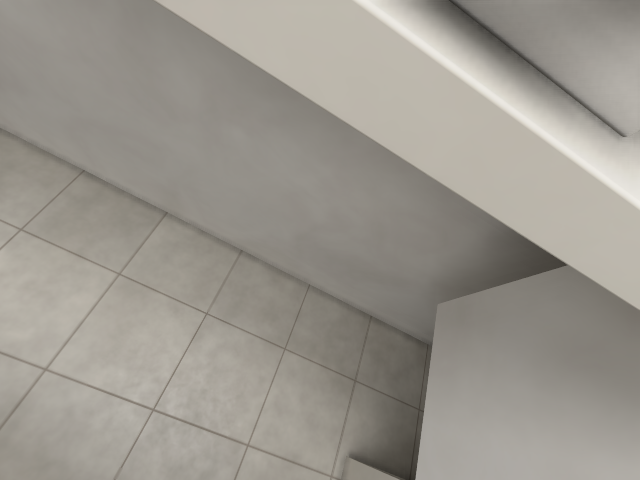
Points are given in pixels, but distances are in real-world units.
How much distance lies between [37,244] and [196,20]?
1.777 meters

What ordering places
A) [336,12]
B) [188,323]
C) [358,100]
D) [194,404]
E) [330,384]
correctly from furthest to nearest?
1. [330,384]
2. [188,323]
3. [194,404]
4. [358,100]
5. [336,12]

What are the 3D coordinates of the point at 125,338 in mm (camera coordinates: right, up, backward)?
(-878, -445, -1372)

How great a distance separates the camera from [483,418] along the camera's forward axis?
0.667 metres

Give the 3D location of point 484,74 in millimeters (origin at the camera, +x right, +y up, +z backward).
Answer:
(55, 55, -101)

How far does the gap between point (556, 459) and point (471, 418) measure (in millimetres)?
188

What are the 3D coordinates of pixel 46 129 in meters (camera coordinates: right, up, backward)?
(-1.244, 0.502, -1.382)

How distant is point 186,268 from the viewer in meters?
1.594

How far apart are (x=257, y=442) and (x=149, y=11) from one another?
5.446ft

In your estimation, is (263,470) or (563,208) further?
(263,470)

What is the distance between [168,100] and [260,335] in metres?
1.156

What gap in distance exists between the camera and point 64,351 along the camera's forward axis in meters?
1.272

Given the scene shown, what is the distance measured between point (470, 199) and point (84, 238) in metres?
1.791

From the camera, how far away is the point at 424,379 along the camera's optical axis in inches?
74.62

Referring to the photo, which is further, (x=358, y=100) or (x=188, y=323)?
(x=188, y=323)

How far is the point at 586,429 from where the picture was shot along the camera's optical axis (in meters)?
0.500

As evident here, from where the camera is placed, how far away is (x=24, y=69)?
1.102 meters

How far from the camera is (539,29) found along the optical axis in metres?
0.112

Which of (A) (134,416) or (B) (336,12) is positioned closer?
(B) (336,12)

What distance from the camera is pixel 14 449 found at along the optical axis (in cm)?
111.0

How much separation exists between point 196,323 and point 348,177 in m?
1.066

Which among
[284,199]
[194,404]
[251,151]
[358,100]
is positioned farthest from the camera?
[194,404]

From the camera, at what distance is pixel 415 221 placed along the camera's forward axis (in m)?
1.085
